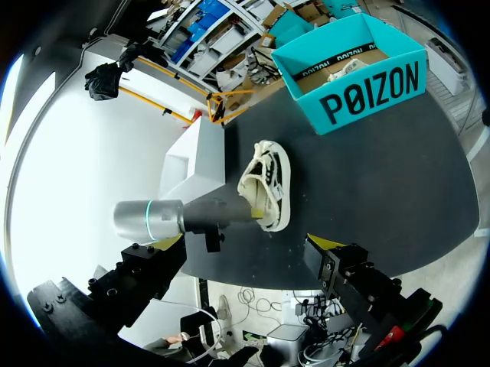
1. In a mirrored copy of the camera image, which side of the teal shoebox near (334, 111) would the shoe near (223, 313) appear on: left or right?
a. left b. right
b. right
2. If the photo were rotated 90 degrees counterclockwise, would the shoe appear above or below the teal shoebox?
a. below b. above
a. below
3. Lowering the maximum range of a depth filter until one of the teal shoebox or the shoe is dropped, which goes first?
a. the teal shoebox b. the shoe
b. the shoe
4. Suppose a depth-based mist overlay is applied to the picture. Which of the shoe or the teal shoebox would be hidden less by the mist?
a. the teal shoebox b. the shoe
a. the teal shoebox
